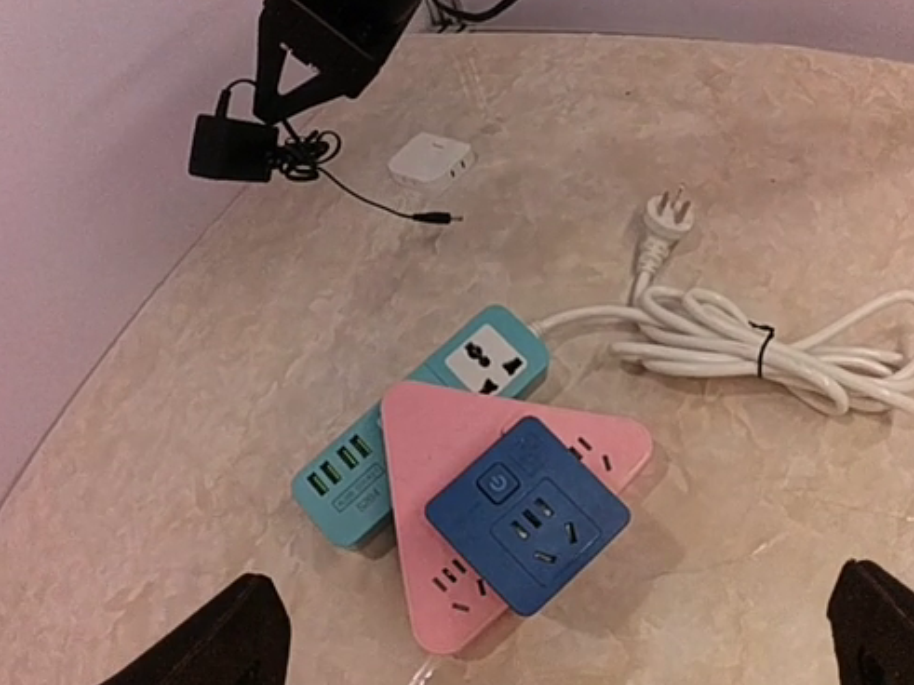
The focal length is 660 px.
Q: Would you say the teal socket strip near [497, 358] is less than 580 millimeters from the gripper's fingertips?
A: yep
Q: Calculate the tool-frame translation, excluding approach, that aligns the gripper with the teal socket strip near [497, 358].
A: left 27 millimeters and down 107 millimeters
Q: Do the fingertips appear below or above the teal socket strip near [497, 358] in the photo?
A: below
